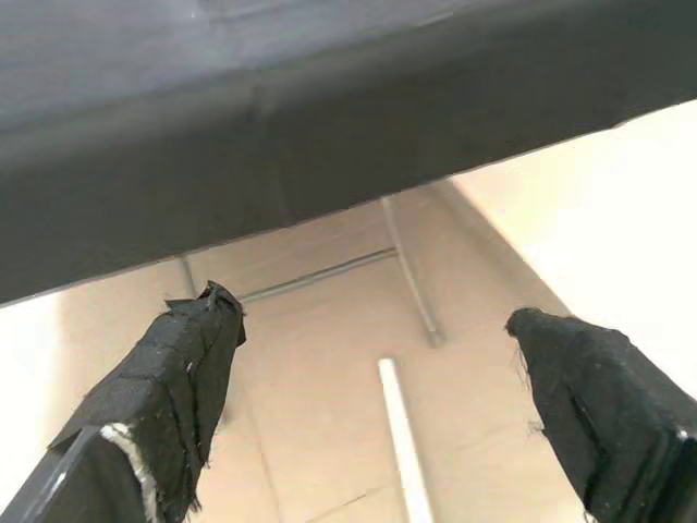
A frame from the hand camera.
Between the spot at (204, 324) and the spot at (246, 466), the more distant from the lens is the spot at (246, 466).
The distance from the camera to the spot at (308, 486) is 783 millimeters.
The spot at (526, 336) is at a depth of 98 millimeters.
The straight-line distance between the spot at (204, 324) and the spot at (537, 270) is 953 millimeters.
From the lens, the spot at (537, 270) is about 935 millimeters away.
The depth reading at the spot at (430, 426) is 816 millimeters.
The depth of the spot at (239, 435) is 839 millimeters.
